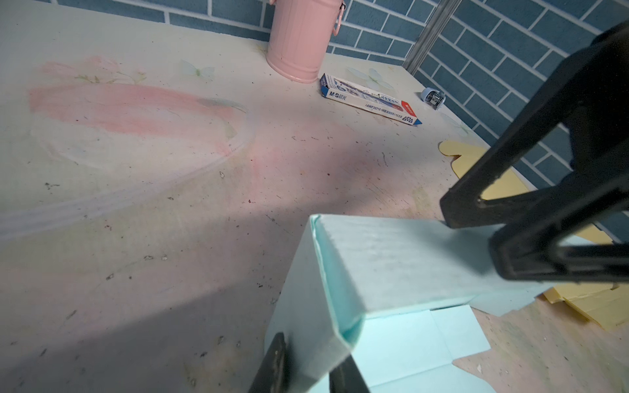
Operator: How far from the camera would you say the point at (563,339) is? Roughly is fine.
Robot: 246 mm
Operator: Give the depth of the point at (477,185) relative to the camera. Roughly is fine.
Robot: 96 mm
Operator: The point at (130,22) or the point at (389,310), farther from camera?
Robot: the point at (130,22)
Operator: The point at (477,185) to the point at (393,272), how far? Roughly is fine.
Robot: 61 mm
Operator: Quick check: how far is the point at (389,310) from the point at (130,22)? Roughly is fine.
Robot: 442 mm
Operator: I wonder if the point at (253,260) is further away from the camera than the point at (393,272). Write 1 for yes and 0 for no.
Robot: 1
